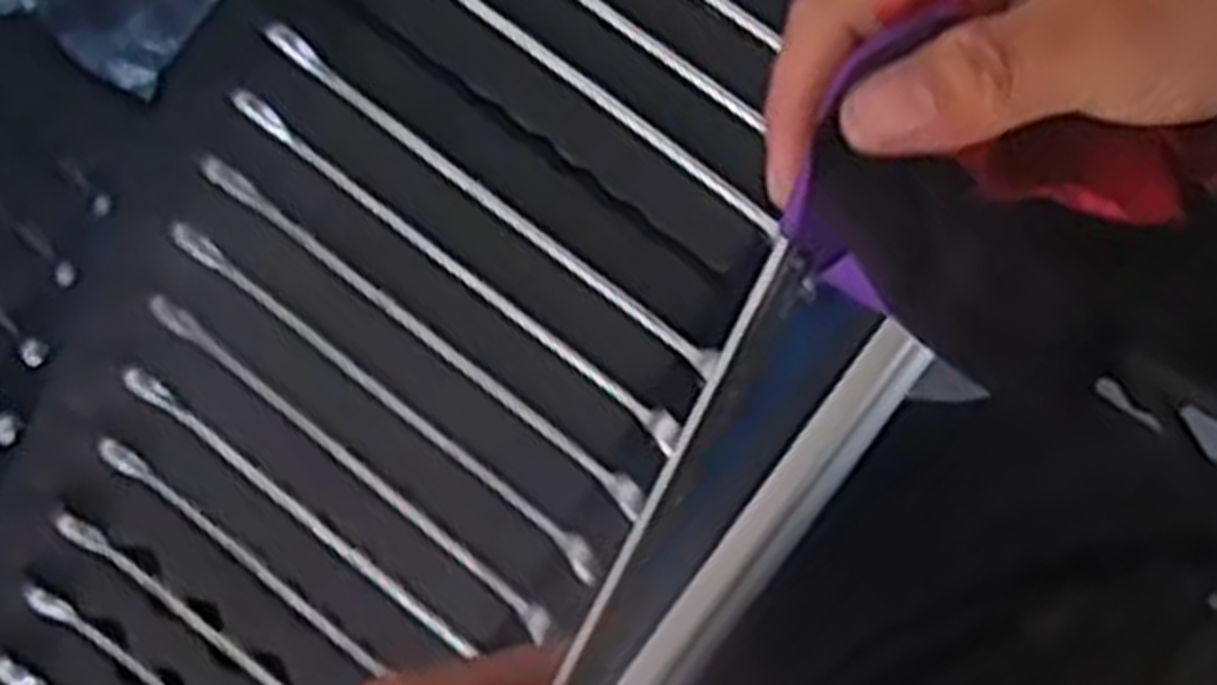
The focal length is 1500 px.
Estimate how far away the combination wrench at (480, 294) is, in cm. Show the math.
Opposite edges: (234, 92), (674, 450)
True size parallel to the image plane ≈ 20.7 cm
Size in pixels = √((674 − 234)² + (450 − 92)²) = 567 px
Distance = focal length × true size / size in pixels = 1500 × 20.7 / 567 = 54.8 cm
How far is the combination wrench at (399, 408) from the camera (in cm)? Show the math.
Opposite edges: (175, 225), (593, 570)
True size parallel to the image plane ≈ 19.3 cm
Size in pixels = √((593 − 175)² + (570 − 225)²) = 542 px
Distance = focal length × true size / size in pixels = 1500 × 19.3 / 542 = 53.4 cm
